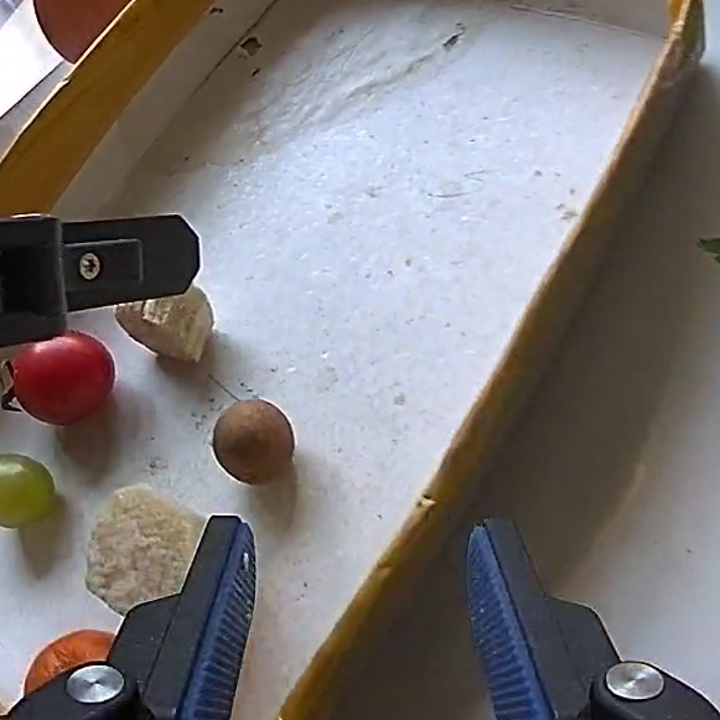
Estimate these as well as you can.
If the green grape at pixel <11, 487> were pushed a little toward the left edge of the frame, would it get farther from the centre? yes
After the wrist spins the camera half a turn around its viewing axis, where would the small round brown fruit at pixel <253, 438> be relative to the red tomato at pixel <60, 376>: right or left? left
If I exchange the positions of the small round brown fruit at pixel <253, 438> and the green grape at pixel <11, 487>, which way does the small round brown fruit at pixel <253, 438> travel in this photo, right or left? left
